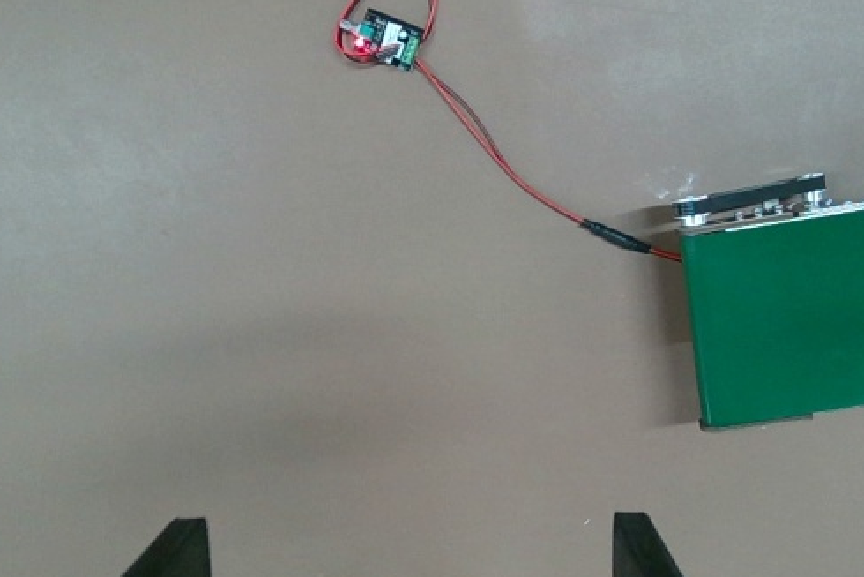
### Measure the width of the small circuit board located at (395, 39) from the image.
approximately 3.5 centimetres

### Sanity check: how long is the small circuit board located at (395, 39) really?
approximately 4.9 centimetres

